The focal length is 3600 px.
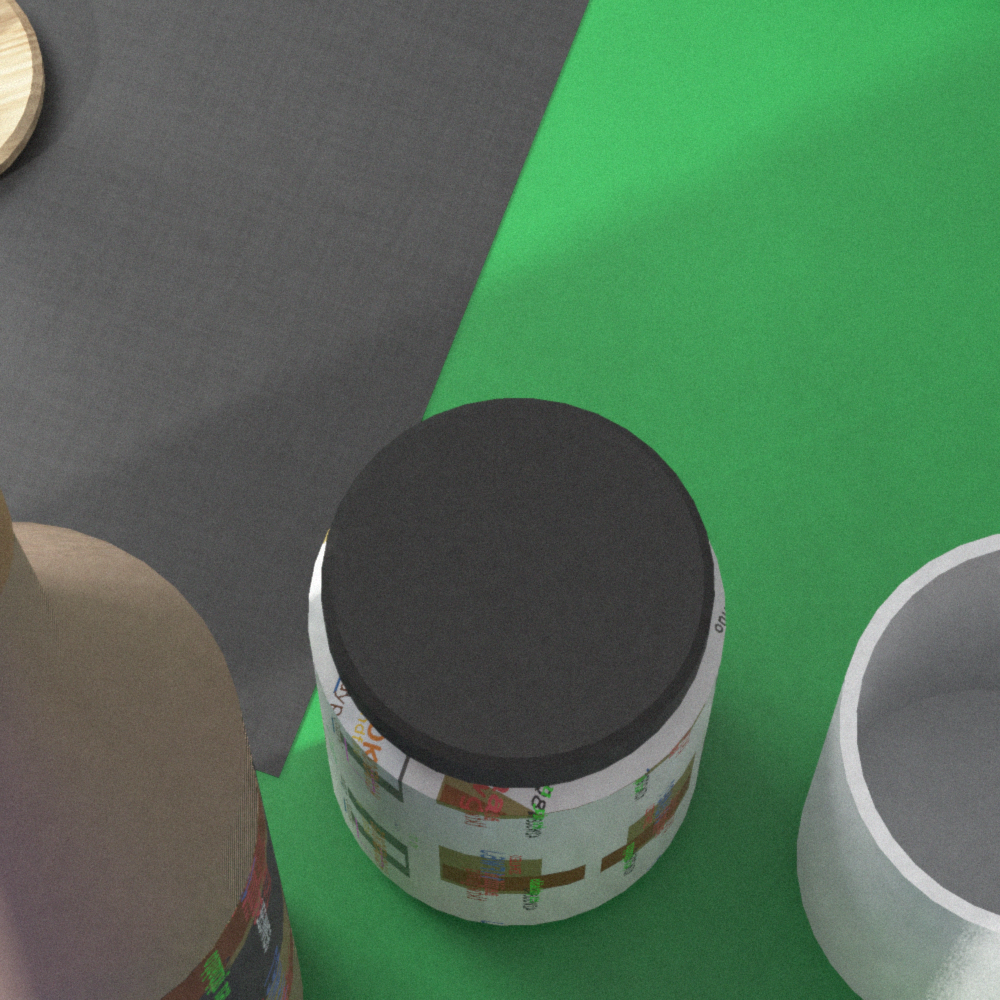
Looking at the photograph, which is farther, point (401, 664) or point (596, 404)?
point (596, 404)

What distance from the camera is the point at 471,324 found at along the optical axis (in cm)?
77.6

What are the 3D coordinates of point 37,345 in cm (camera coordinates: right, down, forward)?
(-9.9, -3.3, 77.4)

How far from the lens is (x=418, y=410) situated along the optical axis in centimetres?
76.9

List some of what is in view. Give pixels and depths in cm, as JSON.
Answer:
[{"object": "jar", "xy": [516, 658], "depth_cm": 63.2}]

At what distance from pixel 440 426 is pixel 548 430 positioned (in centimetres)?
1.9

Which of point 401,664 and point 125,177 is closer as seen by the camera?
point 401,664

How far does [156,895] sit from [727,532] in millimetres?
250

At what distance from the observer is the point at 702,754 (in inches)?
29.28

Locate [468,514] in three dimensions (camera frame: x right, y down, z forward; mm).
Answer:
(-6, 3, 641)

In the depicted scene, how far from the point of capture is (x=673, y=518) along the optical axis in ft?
2.103

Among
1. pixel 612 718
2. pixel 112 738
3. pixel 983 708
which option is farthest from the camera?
pixel 983 708

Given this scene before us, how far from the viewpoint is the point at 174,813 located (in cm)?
53.3

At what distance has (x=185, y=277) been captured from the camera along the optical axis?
779 mm

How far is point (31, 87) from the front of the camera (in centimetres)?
78.5

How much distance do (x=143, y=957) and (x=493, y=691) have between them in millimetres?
106

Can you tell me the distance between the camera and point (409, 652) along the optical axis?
633mm

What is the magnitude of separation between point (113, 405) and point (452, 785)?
163 mm
